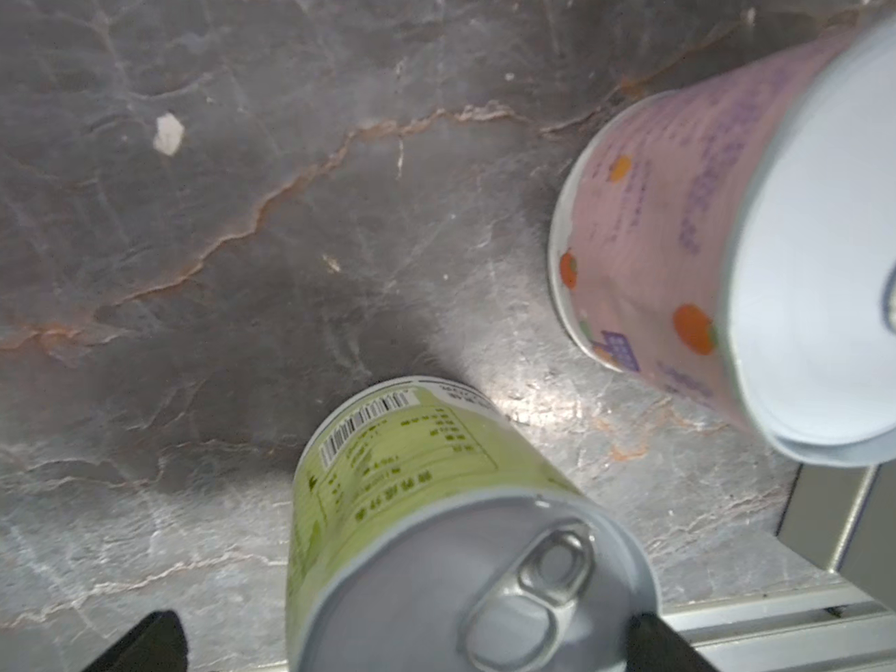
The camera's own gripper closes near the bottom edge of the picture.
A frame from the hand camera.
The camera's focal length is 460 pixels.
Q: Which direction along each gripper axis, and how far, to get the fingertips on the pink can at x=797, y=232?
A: 67 mm right, 74 mm up and 16 mm forward.
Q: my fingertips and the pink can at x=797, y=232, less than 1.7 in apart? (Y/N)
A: N.
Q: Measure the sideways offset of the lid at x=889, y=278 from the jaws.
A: 89 mm right.
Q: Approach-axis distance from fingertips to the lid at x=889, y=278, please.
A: 19 mm.
